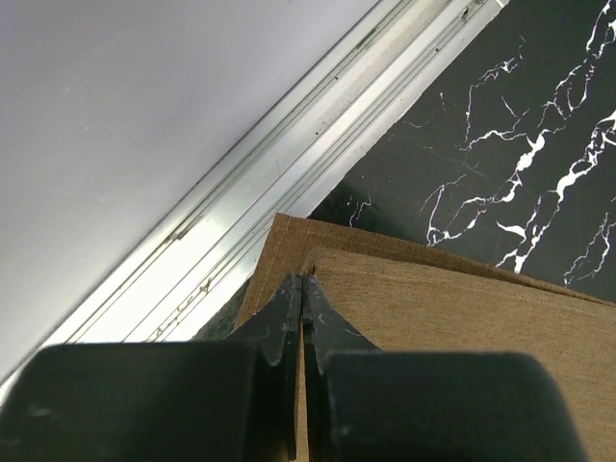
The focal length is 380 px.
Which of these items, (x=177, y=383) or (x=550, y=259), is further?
(x=550, y=259)

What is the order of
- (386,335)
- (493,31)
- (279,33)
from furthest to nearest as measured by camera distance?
(493,31) → (386,335) → (279,33)

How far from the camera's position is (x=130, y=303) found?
0.727ft

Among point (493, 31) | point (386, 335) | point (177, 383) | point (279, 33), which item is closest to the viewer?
point (177, 383)

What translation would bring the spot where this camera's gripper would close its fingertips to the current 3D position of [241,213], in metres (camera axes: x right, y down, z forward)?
(-0.039, -0.032, 0.078)

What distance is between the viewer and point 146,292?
8.77 inches

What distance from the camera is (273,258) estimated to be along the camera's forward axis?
0.225m

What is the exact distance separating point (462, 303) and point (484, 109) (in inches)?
5.08

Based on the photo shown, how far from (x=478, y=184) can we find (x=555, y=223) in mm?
63

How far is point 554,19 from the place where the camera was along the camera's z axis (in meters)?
0.253

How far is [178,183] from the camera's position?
7.95 inches

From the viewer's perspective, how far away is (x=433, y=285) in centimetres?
23.1

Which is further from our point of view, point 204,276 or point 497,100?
point 497,100

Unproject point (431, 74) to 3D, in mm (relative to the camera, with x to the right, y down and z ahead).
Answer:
(80, -104, 242)

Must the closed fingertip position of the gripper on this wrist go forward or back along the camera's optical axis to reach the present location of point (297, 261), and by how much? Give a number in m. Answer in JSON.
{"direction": "forward", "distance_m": 0.074}

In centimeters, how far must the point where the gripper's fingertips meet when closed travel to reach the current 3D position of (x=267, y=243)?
8.3

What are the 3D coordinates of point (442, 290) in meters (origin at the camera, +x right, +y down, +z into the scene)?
(0.083, 0.035, 0.233)

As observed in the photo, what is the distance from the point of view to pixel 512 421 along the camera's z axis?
32mm

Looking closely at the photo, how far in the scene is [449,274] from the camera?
23.4cm

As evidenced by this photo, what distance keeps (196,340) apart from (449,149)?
0.656ft

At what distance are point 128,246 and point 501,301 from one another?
23.4 cm

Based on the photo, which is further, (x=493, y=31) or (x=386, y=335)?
(x=493, y=31)

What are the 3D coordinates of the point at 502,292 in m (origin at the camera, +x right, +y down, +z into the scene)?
(0.126, 0.038, 0.244)

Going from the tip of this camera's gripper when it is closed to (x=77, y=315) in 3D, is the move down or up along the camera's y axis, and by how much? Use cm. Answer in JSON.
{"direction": "down", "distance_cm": 2.8}

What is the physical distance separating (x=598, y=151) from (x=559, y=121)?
0.036 meters

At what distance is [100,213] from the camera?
15.5 cm

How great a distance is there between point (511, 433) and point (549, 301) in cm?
26.2
